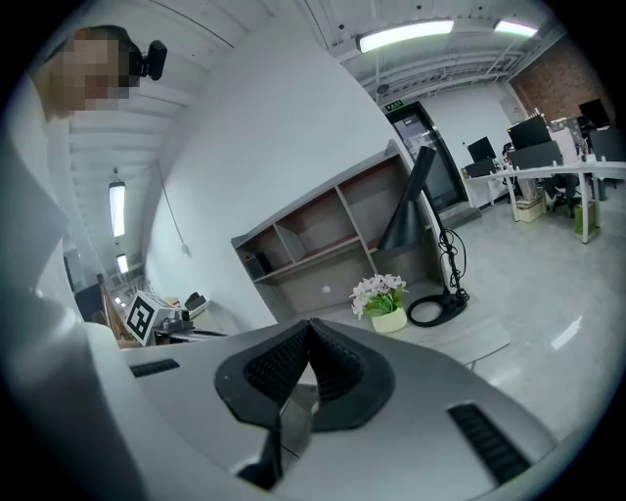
Give the depth of point (x=305, y=144) relative to the camera. Measure in meters. Use a full sentence.
Measured from the camera, point (x=305, y=144) is 0.632 metres away.
What's the extra depth of point (x=351, y=247) beyond point (x=433, y=154)? Measure in meters. Use a full sentence.
The depth of point (x=351, y=247) exceeds that of point (x=433, y=154) by 0.389 metres.
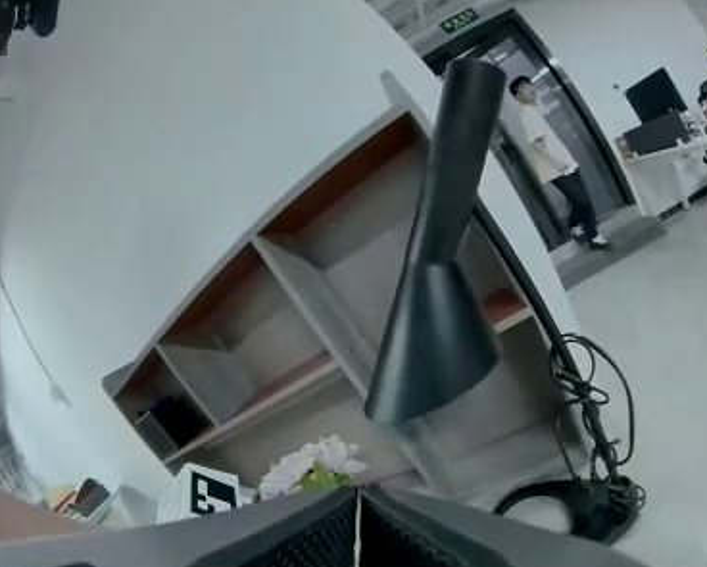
Give the depth of point (x=125, y=396) relative to the camera. Measure in meters. Use a full sentence.
Measured from the camera, point (x=125, y=396) is 0.611 metres away.
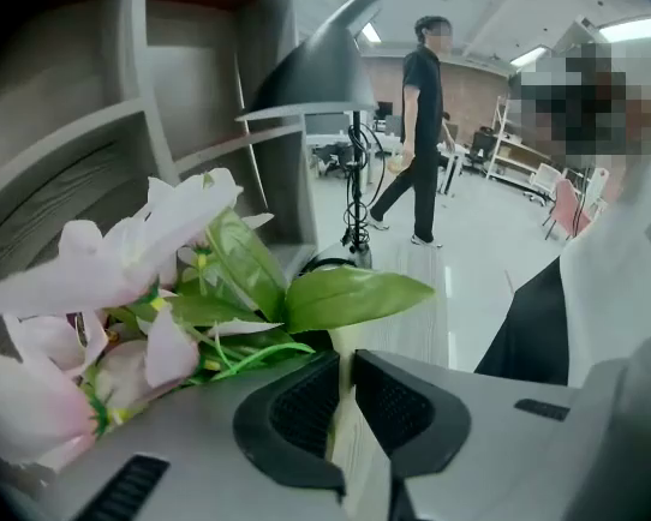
Give the depth of point (x=467, y=189) relative to the camera. Measure in meters. Use a full sentence.
Measured from the camera, point (x=467, y=189) is 2.264 metres away.
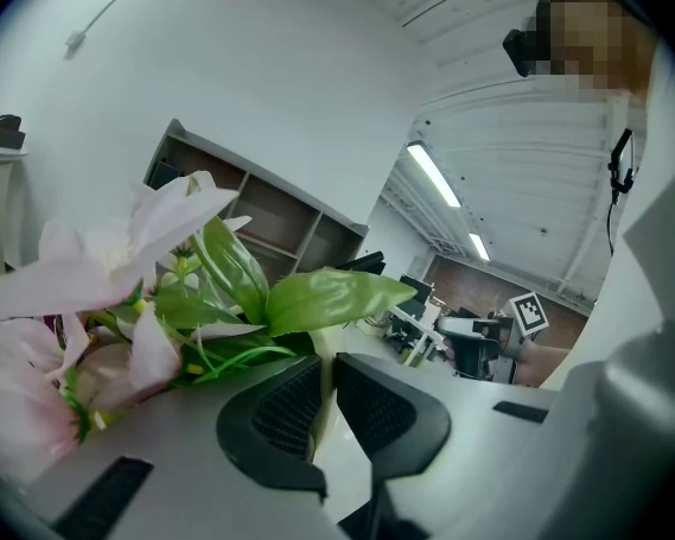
Give the depth of point (x=328, y=109) relative to the camera. Measure in meters. Use a full sentence.
Measured from the camera, point (x=328, y=109) is 0.681 metres away.
